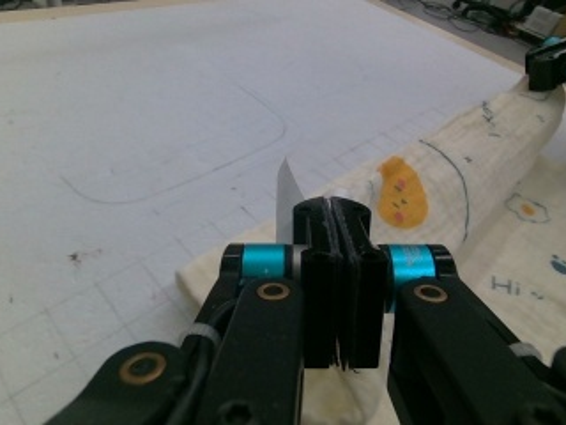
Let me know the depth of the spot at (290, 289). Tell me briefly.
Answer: Approximately 0.071 m.
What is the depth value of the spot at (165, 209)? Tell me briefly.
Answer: Around 0.192 m.
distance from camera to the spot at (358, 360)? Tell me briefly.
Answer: Roughly 0.081 m.
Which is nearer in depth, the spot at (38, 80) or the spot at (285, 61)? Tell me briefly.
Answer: The closer one is the spot at (38, 80).
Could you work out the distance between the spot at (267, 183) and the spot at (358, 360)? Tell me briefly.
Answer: Best guess: 0.150 m.
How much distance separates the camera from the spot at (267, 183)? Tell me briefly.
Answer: Approximately 0.221 m.
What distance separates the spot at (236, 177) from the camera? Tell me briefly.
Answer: 0.219 m.
